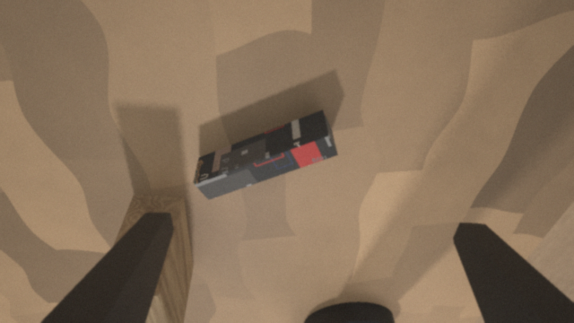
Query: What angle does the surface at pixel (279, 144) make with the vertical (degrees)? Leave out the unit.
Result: 0
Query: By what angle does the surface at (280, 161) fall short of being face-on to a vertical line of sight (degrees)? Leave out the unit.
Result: 0
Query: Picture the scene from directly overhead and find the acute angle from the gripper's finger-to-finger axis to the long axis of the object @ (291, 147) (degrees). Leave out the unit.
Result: 25
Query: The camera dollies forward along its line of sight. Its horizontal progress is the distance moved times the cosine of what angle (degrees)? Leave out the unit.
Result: 48
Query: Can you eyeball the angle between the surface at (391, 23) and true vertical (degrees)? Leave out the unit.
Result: 90
